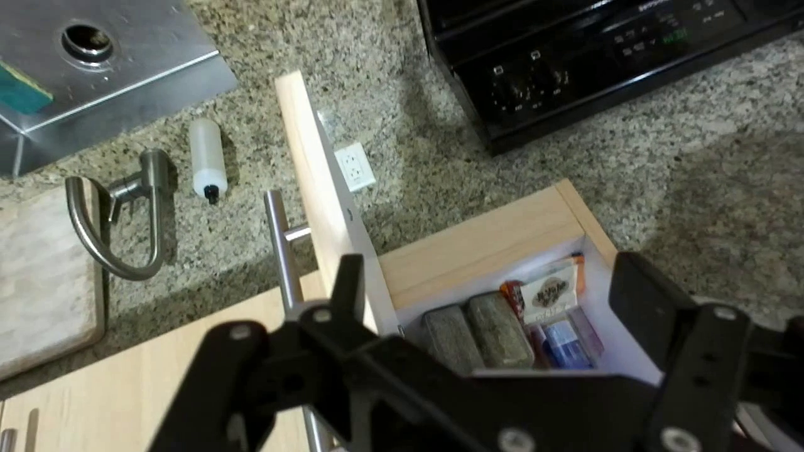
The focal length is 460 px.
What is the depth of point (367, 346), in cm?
9.6
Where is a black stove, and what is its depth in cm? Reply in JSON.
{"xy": [597, 63], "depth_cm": 83.1}
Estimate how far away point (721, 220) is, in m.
0.735
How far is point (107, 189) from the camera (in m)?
1.016
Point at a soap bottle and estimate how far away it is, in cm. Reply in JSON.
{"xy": [207, 154], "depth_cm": 94.5}
